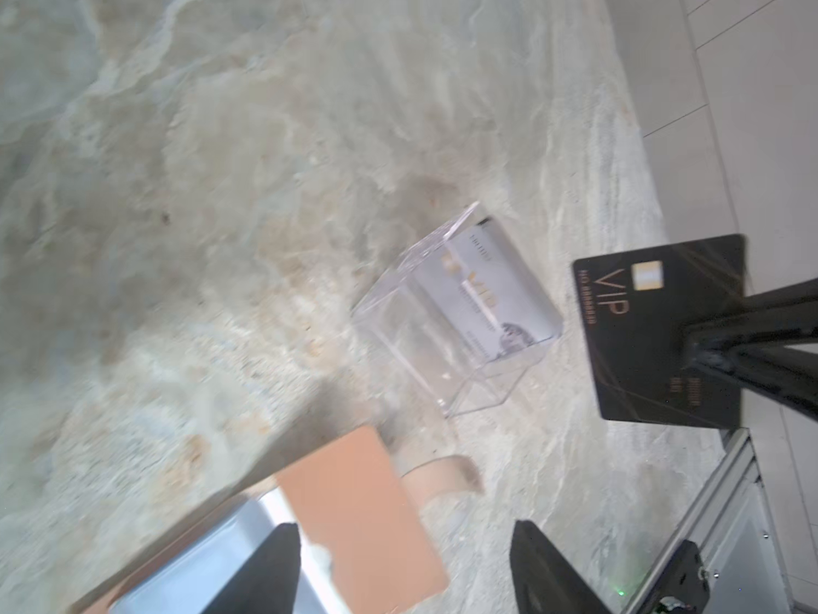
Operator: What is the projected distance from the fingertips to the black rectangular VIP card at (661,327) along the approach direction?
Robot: 7.8 cm.
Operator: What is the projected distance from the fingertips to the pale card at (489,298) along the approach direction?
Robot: 16.6 cm.
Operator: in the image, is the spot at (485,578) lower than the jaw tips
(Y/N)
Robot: Y.
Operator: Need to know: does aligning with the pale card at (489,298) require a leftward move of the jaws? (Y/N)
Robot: N.
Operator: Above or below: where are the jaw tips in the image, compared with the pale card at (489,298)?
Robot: Below.
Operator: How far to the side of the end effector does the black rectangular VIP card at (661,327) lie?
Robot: Right 10.9 cm.
